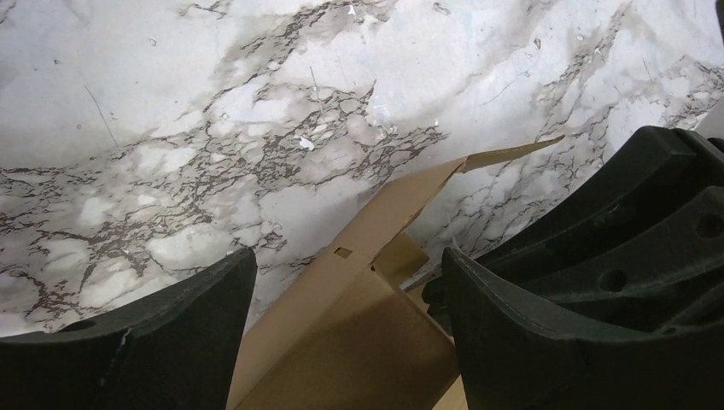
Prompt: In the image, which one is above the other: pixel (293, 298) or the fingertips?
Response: The fingertips.

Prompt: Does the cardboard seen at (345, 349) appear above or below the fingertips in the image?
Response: Below.

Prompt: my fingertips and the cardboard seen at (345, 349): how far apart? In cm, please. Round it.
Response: 4 centimetres.

